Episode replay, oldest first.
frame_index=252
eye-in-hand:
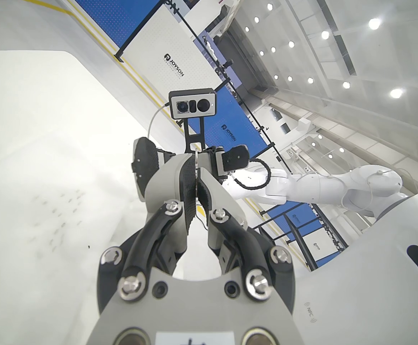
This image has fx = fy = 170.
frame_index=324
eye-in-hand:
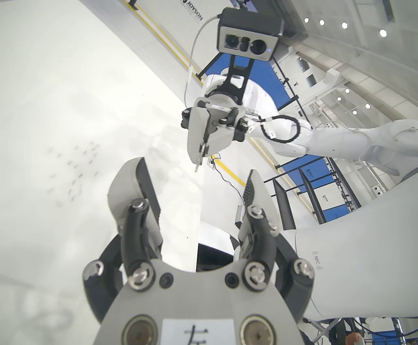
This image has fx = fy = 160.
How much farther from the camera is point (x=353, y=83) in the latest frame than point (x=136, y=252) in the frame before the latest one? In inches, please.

158.6 in.

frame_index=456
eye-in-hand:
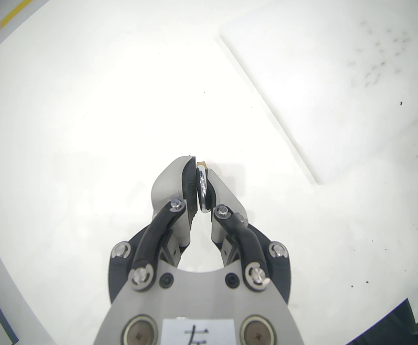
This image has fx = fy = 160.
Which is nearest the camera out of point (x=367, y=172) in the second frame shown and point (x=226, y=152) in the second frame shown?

Point (x=226, y=152) in the second frame shown.

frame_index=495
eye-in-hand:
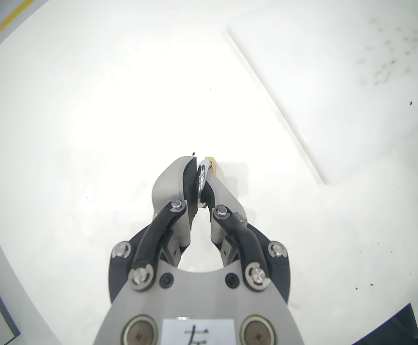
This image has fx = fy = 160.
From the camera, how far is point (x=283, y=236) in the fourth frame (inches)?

Approx. 6.5 in.

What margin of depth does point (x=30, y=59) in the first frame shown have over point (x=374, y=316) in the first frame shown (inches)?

Approx. 2.2 in.

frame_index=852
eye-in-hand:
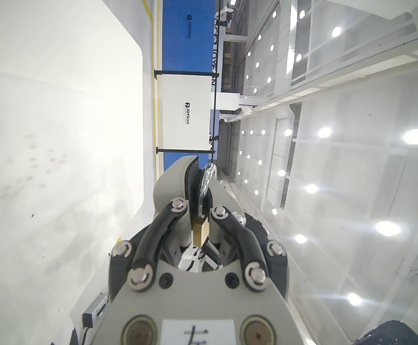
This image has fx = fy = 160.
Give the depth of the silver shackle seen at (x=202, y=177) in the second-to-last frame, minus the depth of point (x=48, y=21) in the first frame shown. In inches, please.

-57.3 in.

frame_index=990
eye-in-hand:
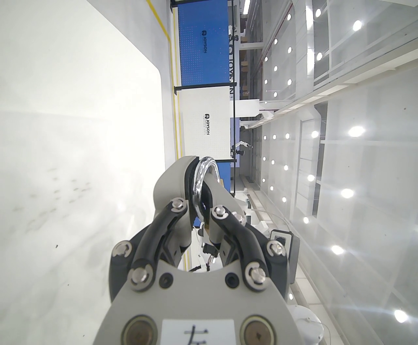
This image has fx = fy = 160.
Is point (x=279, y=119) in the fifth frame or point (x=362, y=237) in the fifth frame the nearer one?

Point (x=362, y=237) in the fifth frame.

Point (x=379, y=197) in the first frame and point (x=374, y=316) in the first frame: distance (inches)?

Approx. 11.4 in.

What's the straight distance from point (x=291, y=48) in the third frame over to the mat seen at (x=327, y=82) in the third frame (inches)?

Approx. 2.1 in.

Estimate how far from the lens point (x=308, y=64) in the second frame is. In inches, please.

Approx. 186.6 in.

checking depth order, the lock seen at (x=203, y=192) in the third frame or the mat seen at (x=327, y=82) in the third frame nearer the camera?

The lock.

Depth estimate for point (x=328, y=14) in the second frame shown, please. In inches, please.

Approx. 159.6 in.

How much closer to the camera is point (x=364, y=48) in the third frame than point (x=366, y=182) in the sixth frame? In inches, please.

129.4 in.

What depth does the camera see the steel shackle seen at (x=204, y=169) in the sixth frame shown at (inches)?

Approx. 4.8 in.

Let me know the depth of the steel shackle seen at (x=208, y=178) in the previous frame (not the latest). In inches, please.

Approx. 4.7 in.

